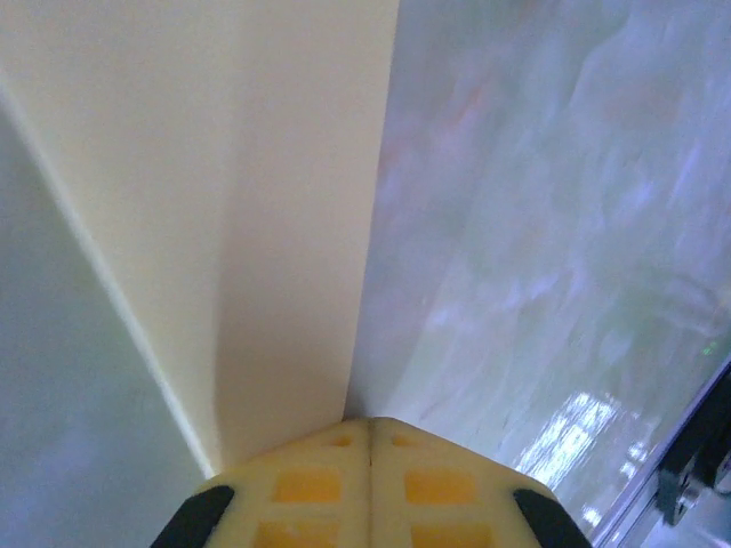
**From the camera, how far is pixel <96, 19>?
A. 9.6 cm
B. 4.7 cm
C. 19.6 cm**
B

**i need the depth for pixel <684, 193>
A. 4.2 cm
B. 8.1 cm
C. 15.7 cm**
C

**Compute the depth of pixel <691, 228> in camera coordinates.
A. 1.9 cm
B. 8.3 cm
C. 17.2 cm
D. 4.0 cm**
C

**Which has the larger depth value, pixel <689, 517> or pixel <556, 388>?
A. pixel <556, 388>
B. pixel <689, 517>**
B

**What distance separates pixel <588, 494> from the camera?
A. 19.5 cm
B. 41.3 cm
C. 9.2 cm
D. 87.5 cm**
A

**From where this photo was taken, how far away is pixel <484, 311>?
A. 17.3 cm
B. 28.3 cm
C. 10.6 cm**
C

